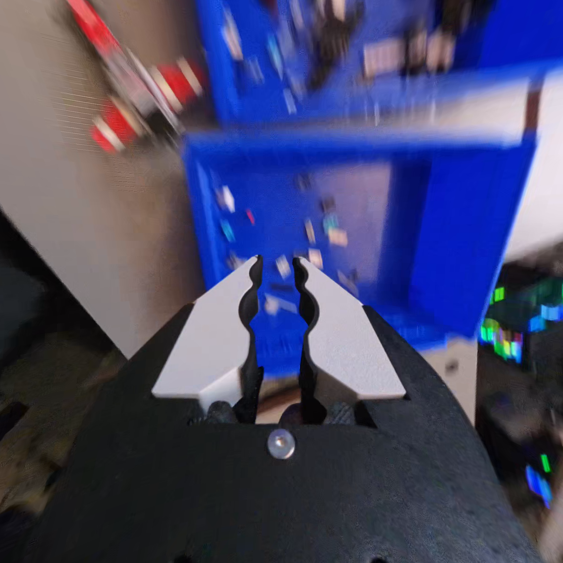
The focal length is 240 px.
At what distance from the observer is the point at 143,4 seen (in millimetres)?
201

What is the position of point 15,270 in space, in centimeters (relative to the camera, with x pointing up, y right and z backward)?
(1.4, -32.7, -29.0)

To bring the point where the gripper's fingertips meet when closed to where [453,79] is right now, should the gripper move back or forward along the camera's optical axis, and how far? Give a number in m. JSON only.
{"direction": "forward", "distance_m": 0.097}

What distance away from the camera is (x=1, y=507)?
137.6 centimetres

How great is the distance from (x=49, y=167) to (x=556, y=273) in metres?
1.874

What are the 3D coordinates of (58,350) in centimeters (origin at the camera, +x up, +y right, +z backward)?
(-10.2, -33.1, -35.0)

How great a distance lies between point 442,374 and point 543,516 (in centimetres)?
143.6

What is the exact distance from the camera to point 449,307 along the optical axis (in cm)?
28.9

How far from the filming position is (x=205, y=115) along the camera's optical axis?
235mm

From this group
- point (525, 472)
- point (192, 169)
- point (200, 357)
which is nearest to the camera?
point (200, 357)

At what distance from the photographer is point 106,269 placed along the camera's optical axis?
27.3cm

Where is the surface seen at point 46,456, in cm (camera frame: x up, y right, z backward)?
(-100.9, -135.0, -135.9)

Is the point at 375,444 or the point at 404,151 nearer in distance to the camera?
the point at 375,444

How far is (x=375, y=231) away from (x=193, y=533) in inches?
12.59

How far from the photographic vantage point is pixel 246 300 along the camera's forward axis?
0.322 ft

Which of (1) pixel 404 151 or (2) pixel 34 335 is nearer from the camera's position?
(1) pixel 404 151

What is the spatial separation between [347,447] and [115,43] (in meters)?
0.298

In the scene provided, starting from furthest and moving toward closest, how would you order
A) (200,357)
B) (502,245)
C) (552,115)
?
(552,115) > (502,245) > (200,357)

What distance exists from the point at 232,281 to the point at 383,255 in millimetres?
271

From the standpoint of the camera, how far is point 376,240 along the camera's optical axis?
0.312 m

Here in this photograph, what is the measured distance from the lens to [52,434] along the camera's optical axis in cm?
131.4

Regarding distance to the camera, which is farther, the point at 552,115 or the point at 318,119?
the point at 552,115

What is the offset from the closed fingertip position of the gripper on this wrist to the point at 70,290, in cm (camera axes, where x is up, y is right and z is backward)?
(-2.5, -24.4, -12.2)

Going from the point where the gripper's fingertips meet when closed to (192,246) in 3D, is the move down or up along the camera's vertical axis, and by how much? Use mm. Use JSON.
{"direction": "up", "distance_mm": 26}

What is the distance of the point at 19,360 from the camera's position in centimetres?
34.7

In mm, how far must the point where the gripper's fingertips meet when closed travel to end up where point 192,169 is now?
122

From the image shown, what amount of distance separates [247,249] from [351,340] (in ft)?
0.736
